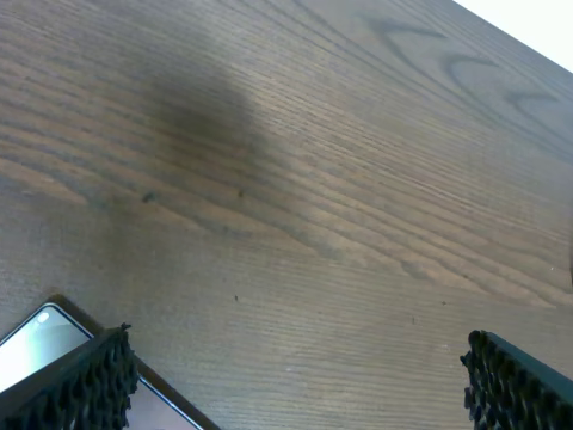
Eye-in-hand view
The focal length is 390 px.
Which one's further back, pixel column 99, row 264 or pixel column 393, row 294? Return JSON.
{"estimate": "pixel column 393, row 294"}
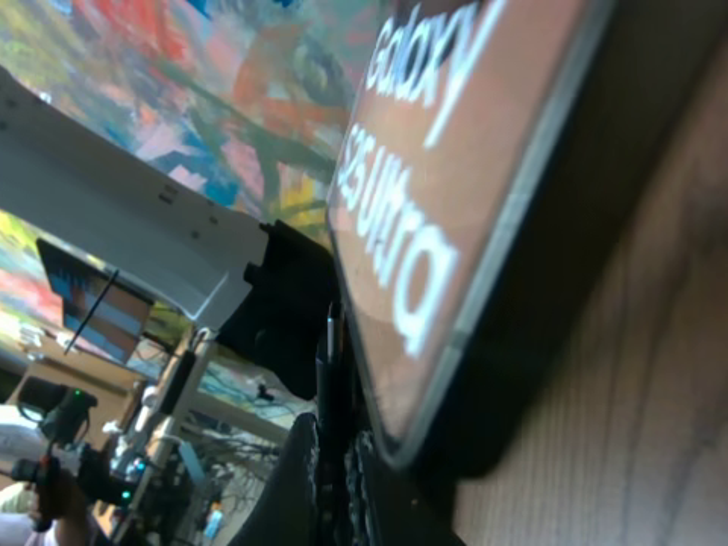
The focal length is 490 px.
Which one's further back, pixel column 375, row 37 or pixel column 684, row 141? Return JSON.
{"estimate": "pixel column 375, row 37"}
